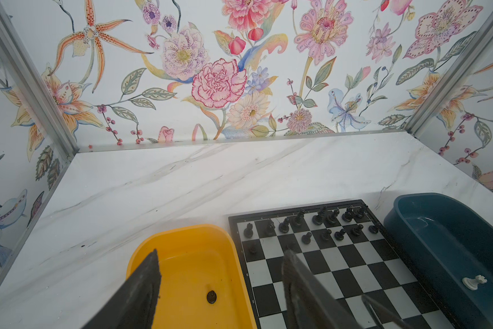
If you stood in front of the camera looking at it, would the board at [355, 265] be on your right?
no
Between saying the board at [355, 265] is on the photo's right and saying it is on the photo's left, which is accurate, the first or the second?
the first
